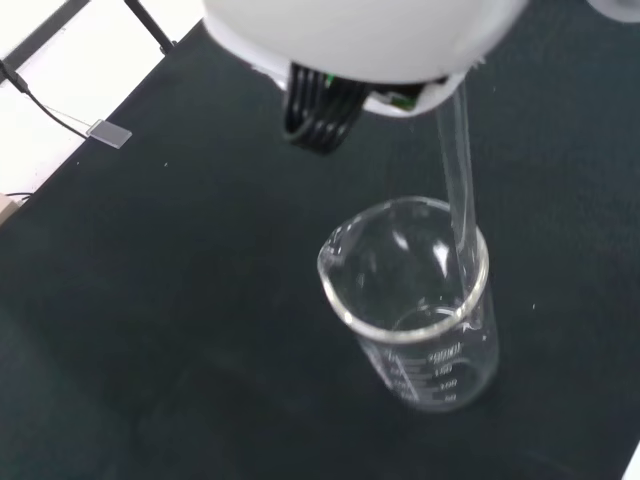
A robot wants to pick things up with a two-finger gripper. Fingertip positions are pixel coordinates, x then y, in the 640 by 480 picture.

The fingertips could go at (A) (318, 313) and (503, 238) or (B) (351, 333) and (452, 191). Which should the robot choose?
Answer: A

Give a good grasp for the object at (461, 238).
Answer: [[311, 275], [501, 240]]

